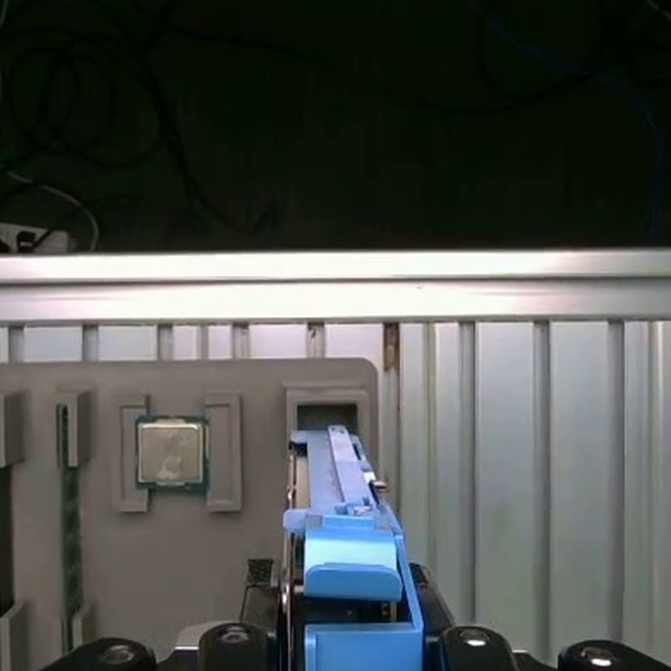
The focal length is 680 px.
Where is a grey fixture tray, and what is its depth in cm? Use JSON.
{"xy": [179, 594], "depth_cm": 35.1}
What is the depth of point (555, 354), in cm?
36.2
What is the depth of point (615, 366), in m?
0.363
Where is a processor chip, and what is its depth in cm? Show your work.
Location: (172, 455)
Opposite edges: (169, 490), (172, 416)
Span in the image = √((172 - 169)² + (490 - 416)²) = 74 px
Physical span ≈ 3.7 cm
Distance = focal length · physical span / span in the image = 680 · 3.7 / 74 = 34.0 cm
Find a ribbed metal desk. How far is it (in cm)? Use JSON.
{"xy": [640, 474], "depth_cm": 36.3}
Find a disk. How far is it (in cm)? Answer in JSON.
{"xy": [344, 498], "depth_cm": 16.2}
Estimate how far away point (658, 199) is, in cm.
120.8
